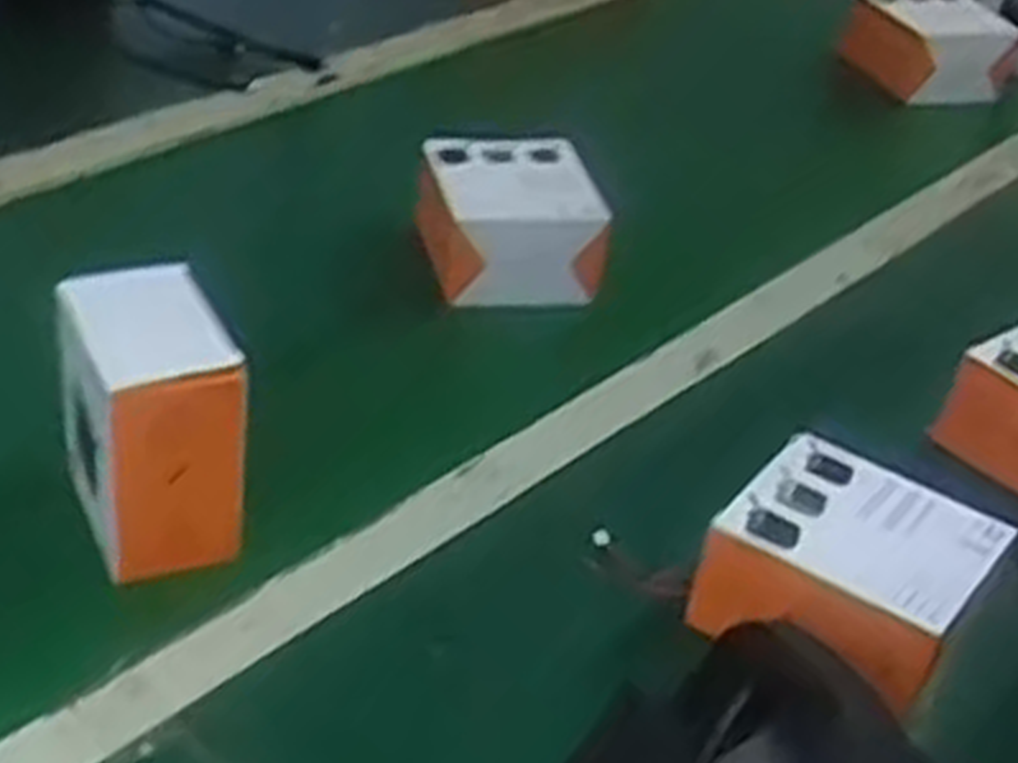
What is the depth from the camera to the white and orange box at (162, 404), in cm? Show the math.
Edge pixels: (141, 265), (172, 574)
Real span across the view ≈ 15.1 cm
Apparent span = sqrt((172 - 141)^2 + (574 - 265)^2) = 311 px
Focal length ≈ 1490 px
Distance from the camera = focal length * real span / apparent span = 1490 * 15.1 / 311 = 72.3 cm
